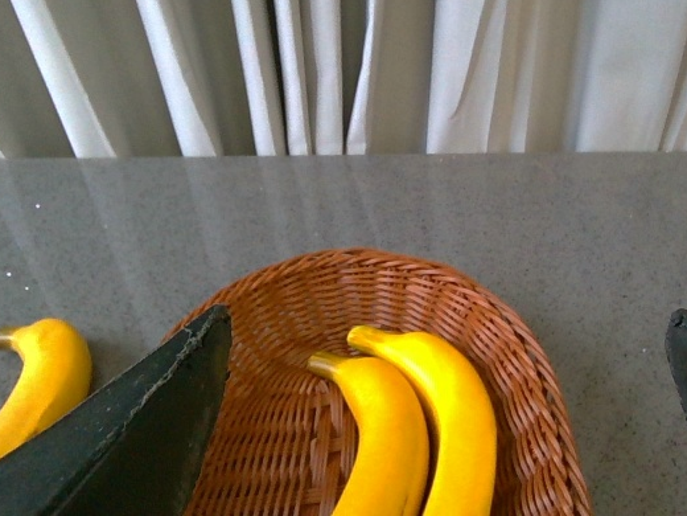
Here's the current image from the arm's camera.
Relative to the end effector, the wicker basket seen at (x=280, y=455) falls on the left.
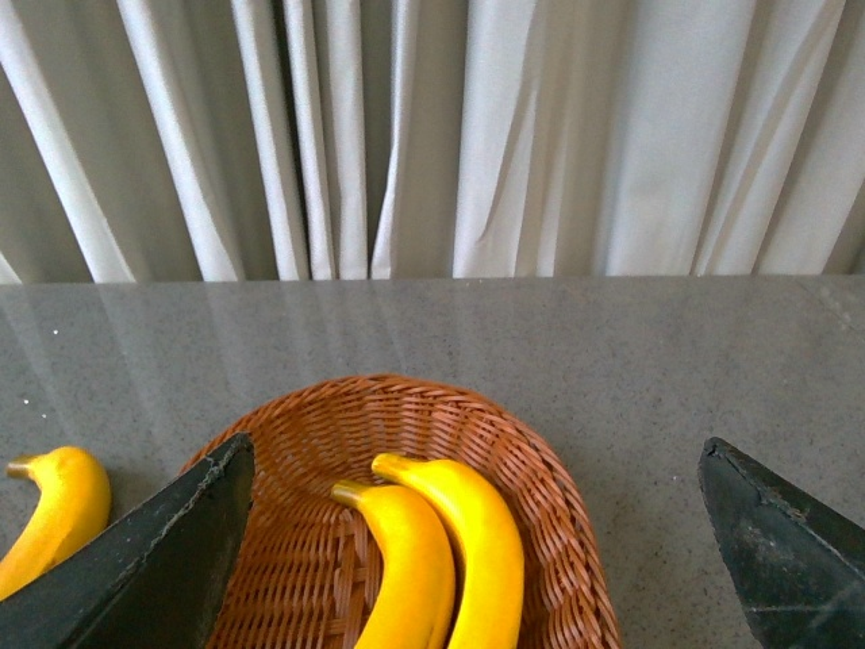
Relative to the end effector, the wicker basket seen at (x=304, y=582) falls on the left.
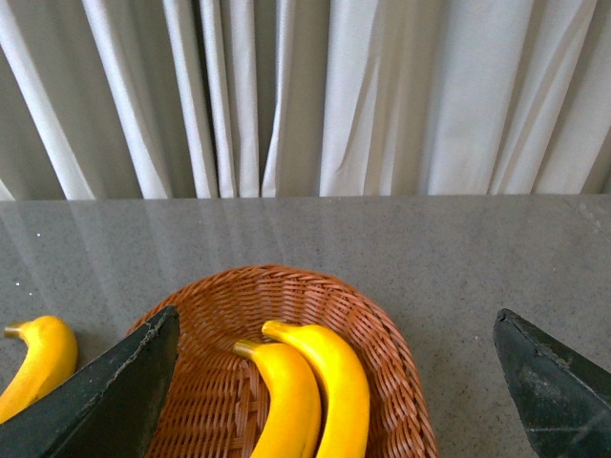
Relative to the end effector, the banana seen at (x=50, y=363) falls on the left.
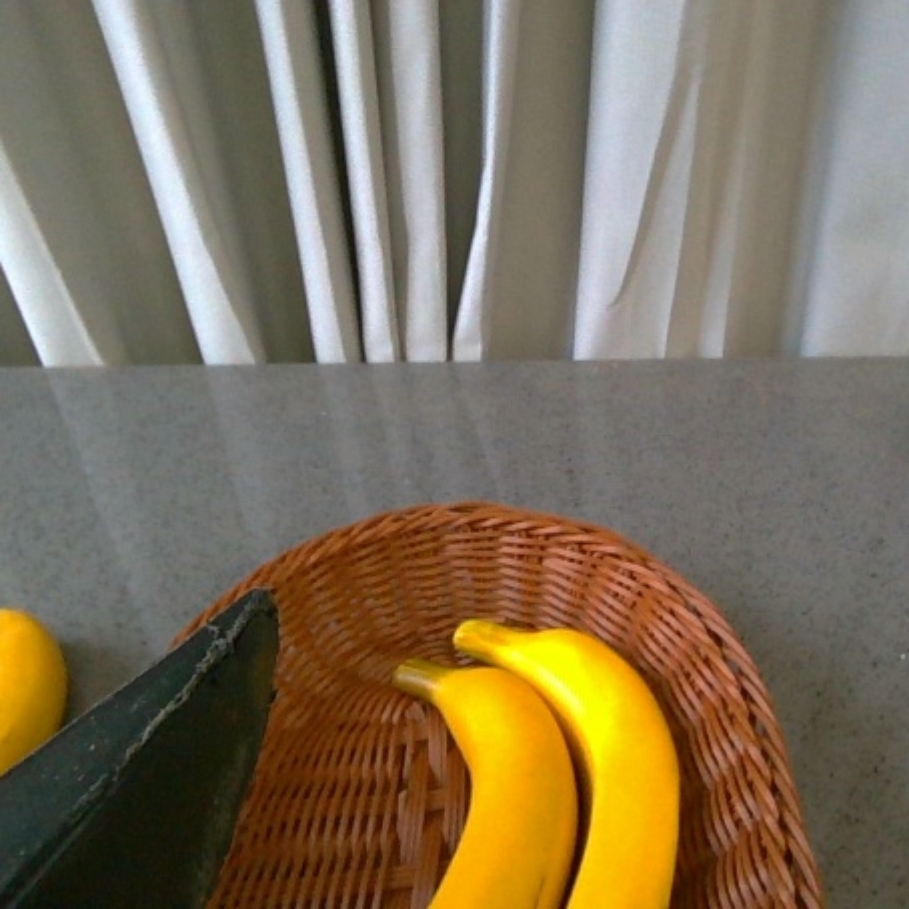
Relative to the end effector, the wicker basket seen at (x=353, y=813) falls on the left.
